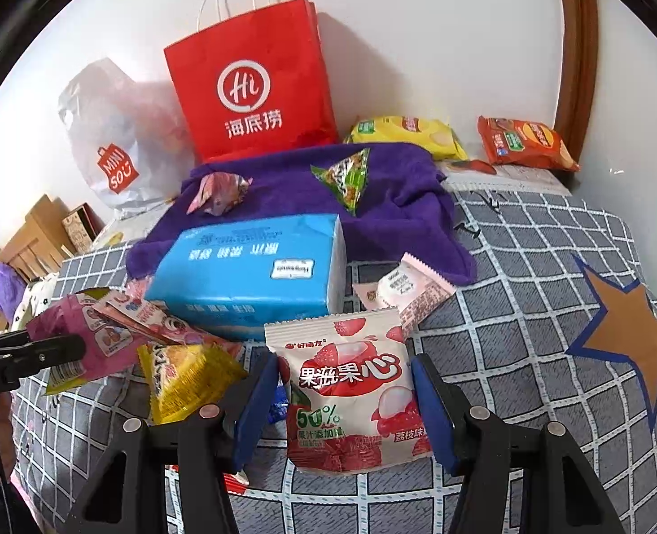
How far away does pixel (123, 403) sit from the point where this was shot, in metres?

around 0.17m

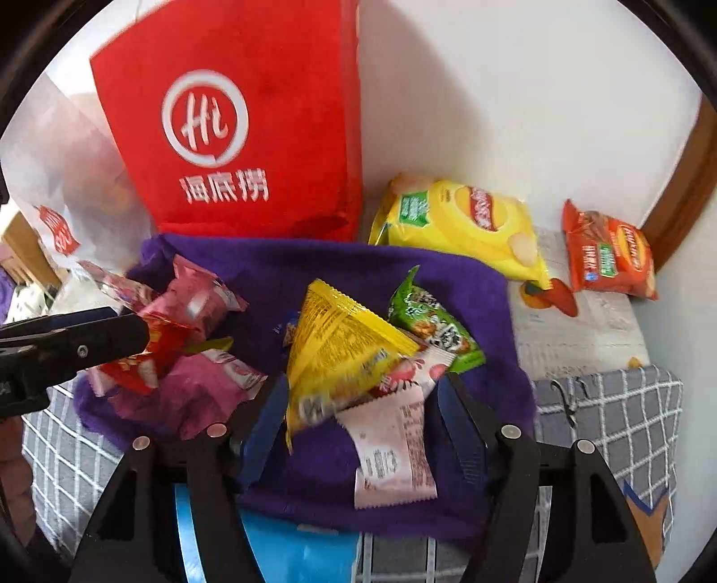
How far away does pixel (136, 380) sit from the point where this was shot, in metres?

around 0.12m

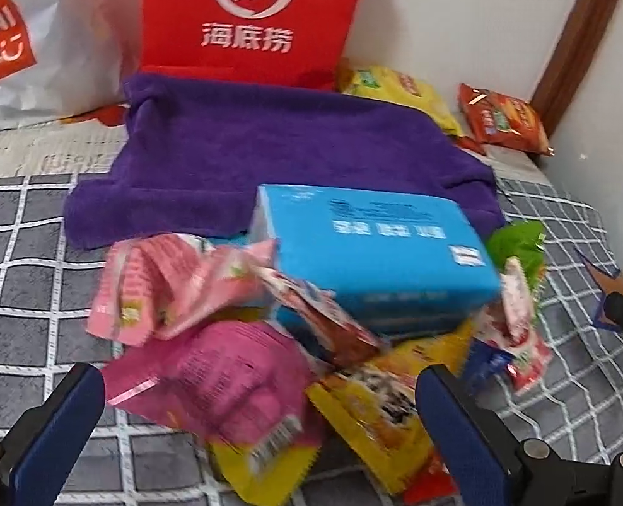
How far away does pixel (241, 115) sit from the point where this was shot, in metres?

around 0.40m

